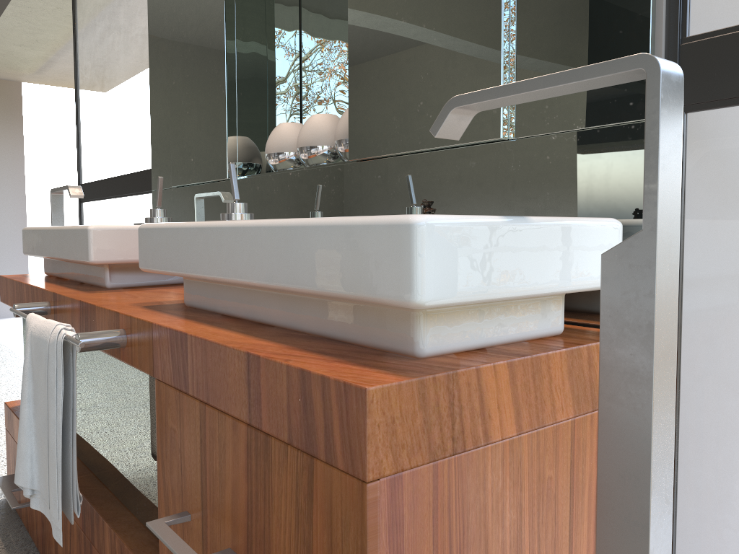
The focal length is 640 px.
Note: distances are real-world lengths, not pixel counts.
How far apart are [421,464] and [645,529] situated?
20cm

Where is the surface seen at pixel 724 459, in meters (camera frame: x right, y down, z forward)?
(2.49, 1.33, 4.48)

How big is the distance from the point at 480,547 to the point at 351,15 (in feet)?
3.32

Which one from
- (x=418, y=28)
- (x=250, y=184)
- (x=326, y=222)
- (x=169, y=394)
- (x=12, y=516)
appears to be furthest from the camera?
(x=12, y=516)

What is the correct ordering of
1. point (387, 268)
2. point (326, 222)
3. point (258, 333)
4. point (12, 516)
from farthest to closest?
point (12, 516)
point (258, 333)
point (326, 222)
point (387, 268)

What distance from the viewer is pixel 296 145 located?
5.02ft

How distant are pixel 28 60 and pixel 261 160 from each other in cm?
478

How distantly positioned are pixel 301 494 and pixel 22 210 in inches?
263

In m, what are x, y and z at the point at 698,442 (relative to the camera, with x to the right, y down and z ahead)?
(2.32, 1.21, 4.51)

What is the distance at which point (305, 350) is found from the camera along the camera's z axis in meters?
0.72

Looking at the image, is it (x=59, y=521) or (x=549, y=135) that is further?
(x=59, y=521)

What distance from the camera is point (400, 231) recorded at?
1.95 ft

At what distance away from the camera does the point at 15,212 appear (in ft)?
20.7

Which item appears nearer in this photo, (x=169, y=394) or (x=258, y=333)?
(x=258, y=333)

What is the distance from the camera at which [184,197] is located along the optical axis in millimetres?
2001

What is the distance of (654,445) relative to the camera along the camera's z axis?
0.54m

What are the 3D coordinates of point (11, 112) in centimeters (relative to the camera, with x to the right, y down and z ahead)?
(-350, -154, 624)

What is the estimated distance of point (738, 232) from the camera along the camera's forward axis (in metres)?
4.71

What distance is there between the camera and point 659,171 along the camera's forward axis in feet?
1.73

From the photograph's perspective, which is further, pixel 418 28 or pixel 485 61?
pixel 418 28

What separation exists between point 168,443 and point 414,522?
1.52 feet

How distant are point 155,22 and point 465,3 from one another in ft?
4.77

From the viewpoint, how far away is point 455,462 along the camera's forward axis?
0.62 m
